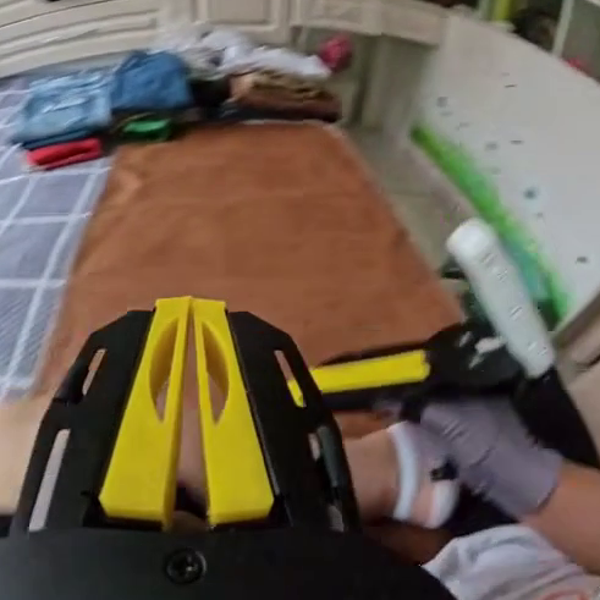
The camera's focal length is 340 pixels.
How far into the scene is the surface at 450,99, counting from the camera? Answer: Approximately 1.844 meters.
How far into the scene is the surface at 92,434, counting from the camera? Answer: Approximately 0.063 meters.
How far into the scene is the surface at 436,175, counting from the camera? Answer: Approximately 2.103 meters.
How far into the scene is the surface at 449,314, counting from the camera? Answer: Approximately 0.660 meters.
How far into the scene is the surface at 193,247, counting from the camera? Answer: Approximately 0.678 meters.
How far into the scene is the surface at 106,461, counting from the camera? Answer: Approximately 0.060 meters.
